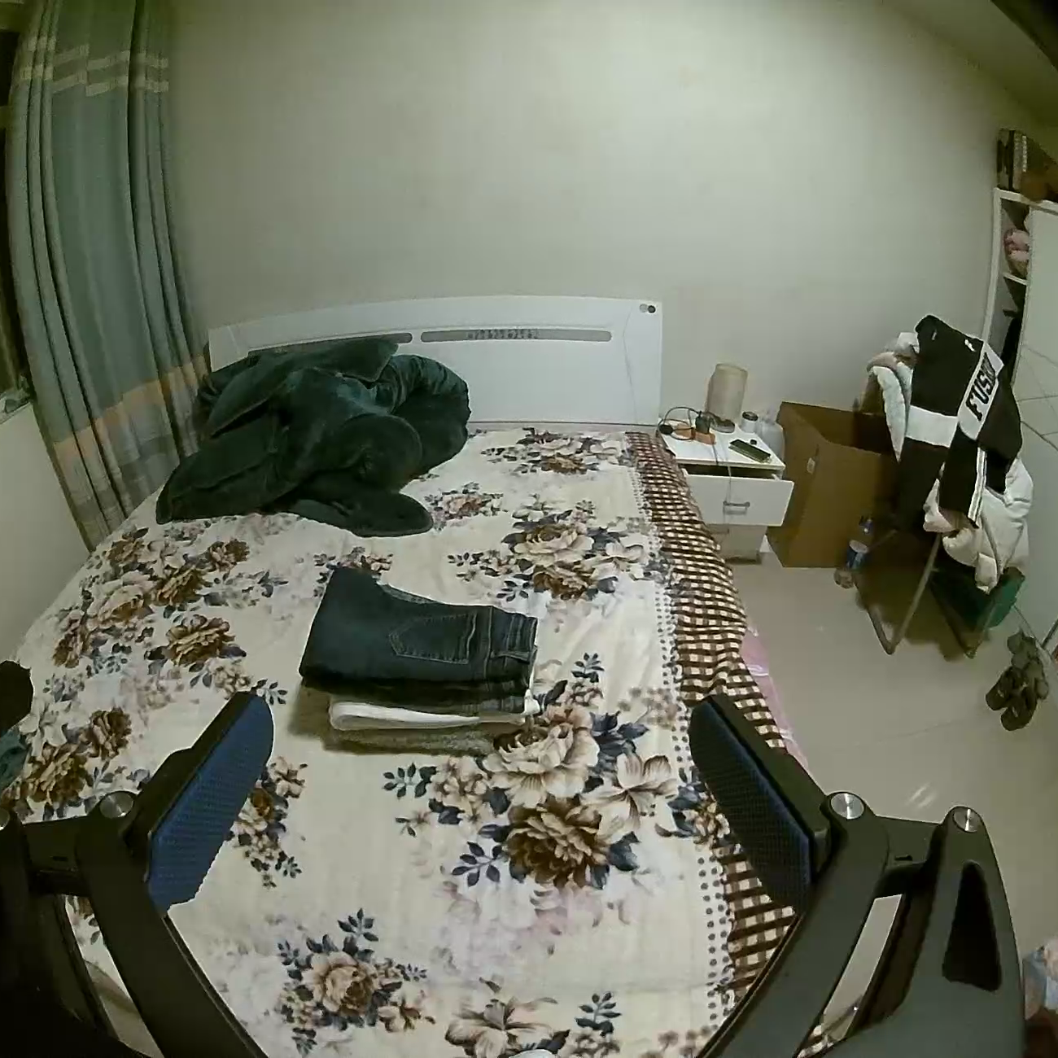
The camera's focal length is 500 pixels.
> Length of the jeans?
32.3 cm
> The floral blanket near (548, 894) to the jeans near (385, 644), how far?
42.1 cm
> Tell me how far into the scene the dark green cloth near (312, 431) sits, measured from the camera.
119.8 cm
